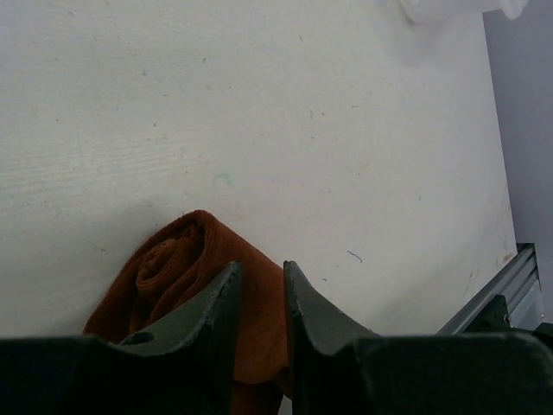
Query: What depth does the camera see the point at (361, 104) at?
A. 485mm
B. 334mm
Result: B. 334mm
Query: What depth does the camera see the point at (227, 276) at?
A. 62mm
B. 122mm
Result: B. 122mm
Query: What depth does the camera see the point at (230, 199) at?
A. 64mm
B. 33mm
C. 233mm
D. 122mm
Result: C. 233mm
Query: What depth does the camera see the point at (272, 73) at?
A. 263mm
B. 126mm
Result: A. 263mm
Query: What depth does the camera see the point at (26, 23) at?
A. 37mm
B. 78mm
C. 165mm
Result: C. 165mm
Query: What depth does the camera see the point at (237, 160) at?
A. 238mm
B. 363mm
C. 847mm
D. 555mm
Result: A. 238mm
